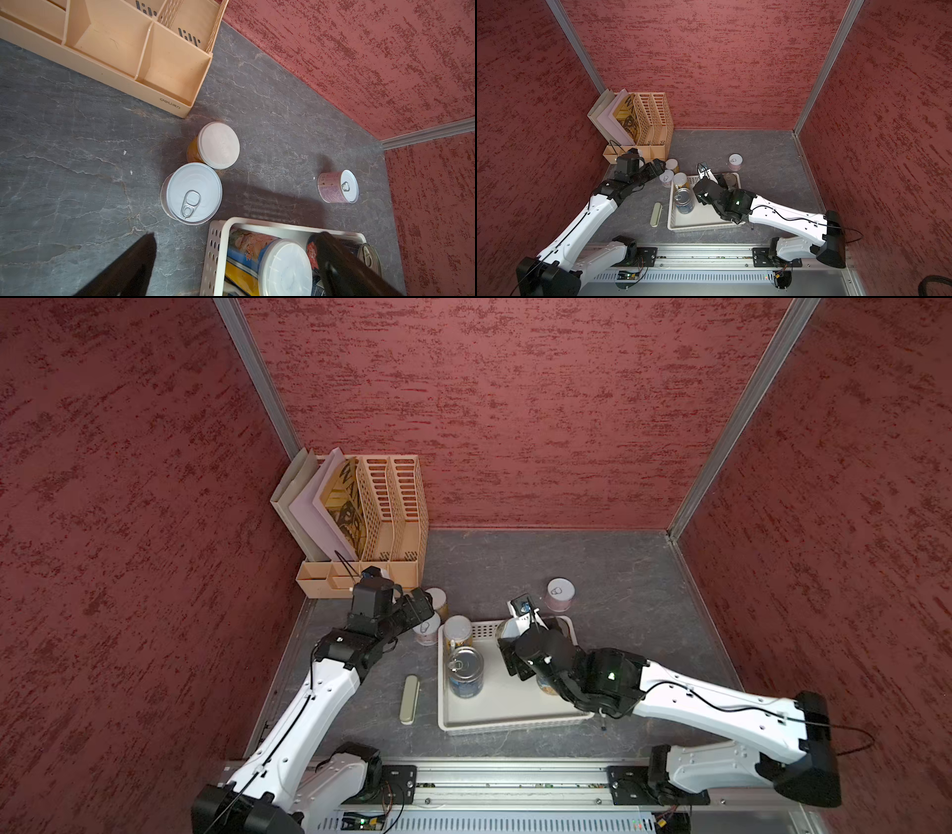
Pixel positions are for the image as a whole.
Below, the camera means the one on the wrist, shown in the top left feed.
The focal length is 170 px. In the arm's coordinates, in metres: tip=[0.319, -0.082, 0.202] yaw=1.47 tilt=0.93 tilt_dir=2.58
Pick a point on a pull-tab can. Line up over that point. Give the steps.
Pull-tab can: at (191, 193)
Spot straight below the gripper: (172, 220)
Gap right in the image ≈ 0.011 m
Gap up in the image ≈ 0.033 m
Image right, in the arm's axes = (cos(yaw), sin(yaw)) = (cos(1.47), sin(1.47)) = (0.101, 0.995)
Image up, in the arm's axes = (-sin(yaw), cos(yaw)) = (-0.995, 0.101)
Move = gap right · image right + gap up · image up = 0.011 · (0.101, 0.995) + 0.033 · (-0.995, 0.101) = (-0.032, 0.014) m
New position = tip + move = (0.319, -0.082) + (-0.032, 0.014) = (0.287, -0.068) m
Length of the move = √((-0.032)² + 0.014²) = 0.035 m
Lined up to begin with (within 0.02 m)? 0.035 ≥ 0.02, so no
